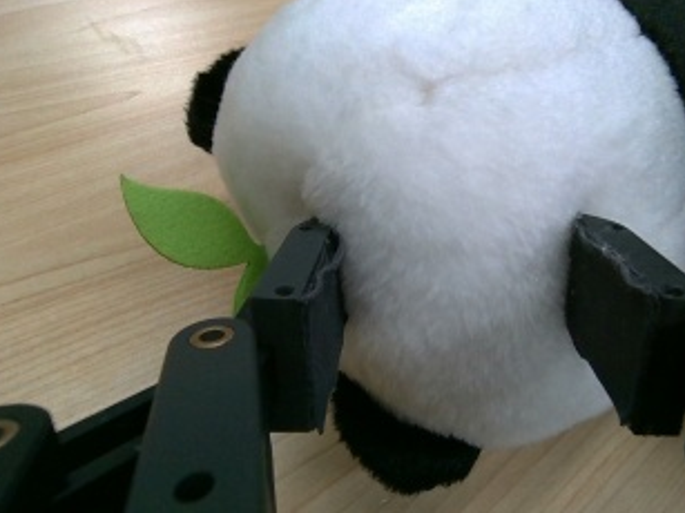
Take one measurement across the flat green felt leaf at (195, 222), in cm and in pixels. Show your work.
Real span: about 3.0 cm
Edge pixels: (167, 260), (215, 198)
Span in the image = sqrt((215 - 167)^2 + (260 - 198)^2) = 78 px
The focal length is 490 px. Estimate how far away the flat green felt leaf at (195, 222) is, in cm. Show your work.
Depth = focal length * real span / span in the image = 490 * 3.0 / 78 = 18.8 cm
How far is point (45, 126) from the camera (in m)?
0.185
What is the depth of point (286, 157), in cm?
10.0
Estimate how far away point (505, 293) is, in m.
0.091
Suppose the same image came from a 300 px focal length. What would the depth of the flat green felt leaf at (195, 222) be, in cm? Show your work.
Depth = focal length * real span / span in the image = 300 * 3.0 / 78 = 11.5 cm
